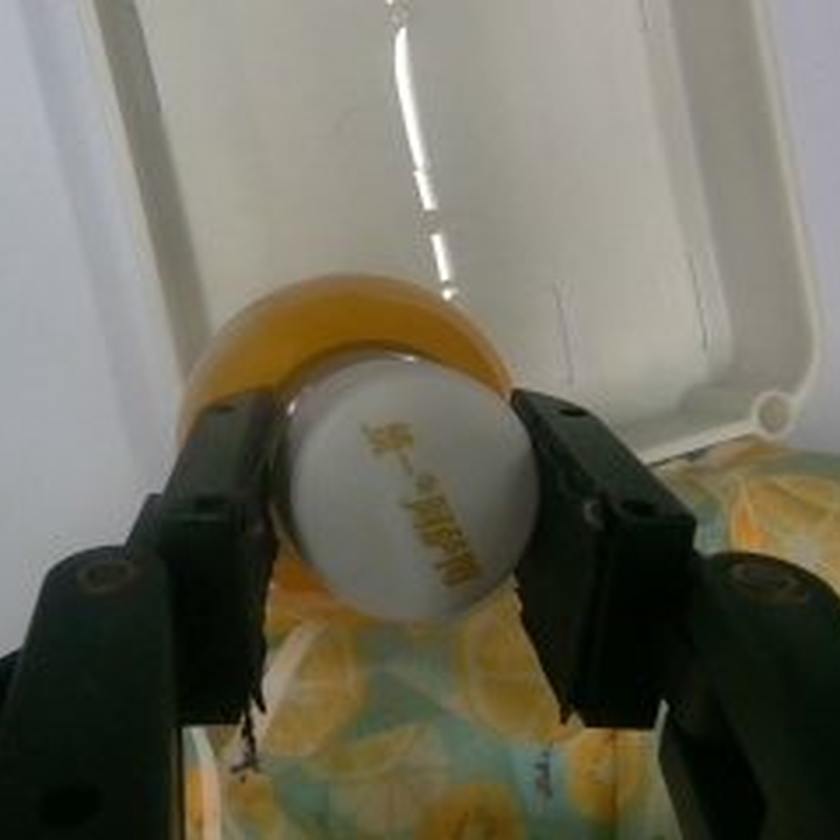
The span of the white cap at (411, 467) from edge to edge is 0.030 metres.
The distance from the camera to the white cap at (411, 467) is 0.090 metres.
